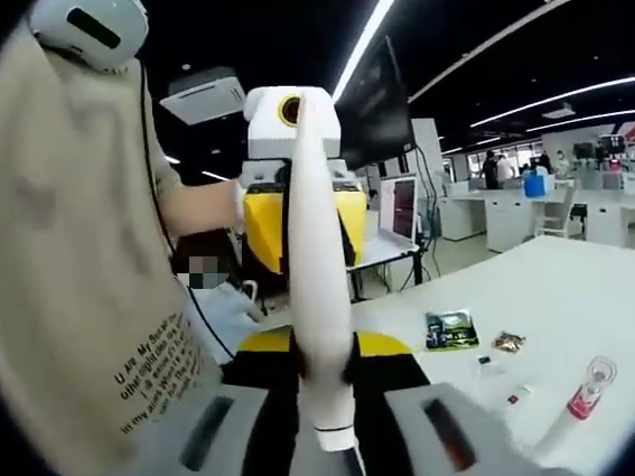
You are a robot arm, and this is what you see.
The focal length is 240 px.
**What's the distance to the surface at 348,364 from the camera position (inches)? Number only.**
4

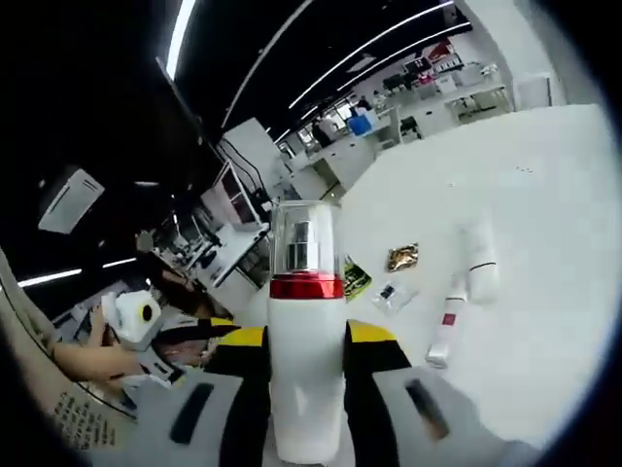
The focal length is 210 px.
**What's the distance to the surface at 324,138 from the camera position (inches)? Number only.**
172

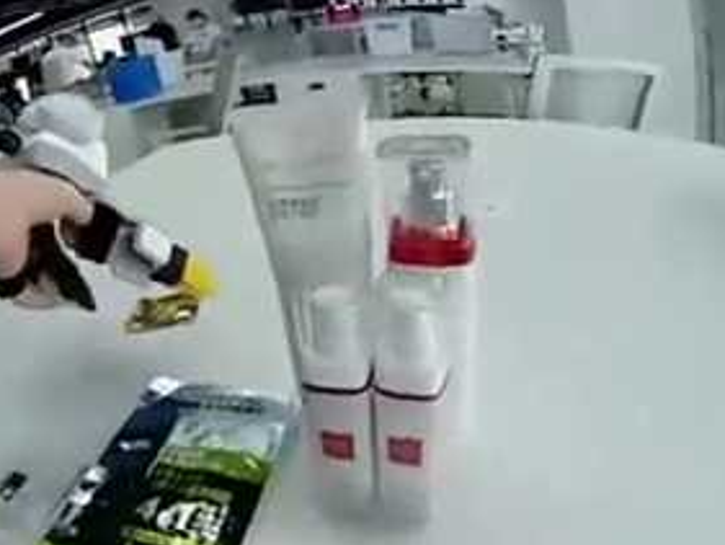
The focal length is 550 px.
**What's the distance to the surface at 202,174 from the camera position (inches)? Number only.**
36

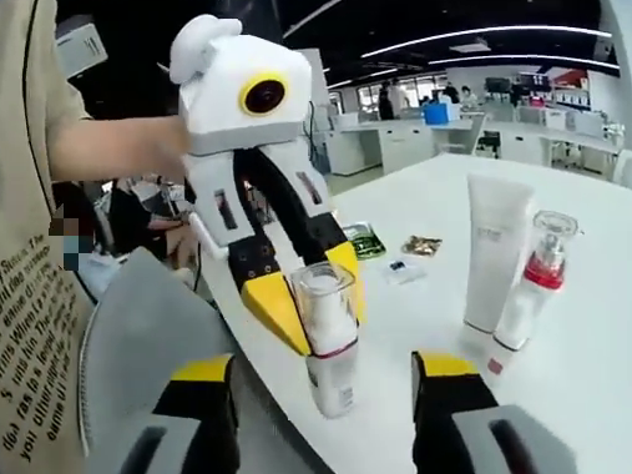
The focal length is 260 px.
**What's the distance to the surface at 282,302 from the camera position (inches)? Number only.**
5

